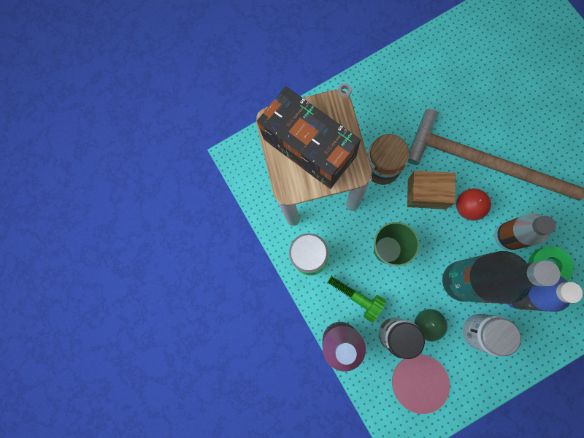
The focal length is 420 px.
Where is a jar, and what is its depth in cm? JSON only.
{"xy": [492, 334], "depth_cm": 67.9}
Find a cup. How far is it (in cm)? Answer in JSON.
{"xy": [396, 244], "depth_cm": 81.0}
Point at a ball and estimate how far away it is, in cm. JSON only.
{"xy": [431, 324], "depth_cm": 73.0}
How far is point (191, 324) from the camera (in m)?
1.561
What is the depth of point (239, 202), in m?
0.850
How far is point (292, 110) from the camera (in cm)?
57.6
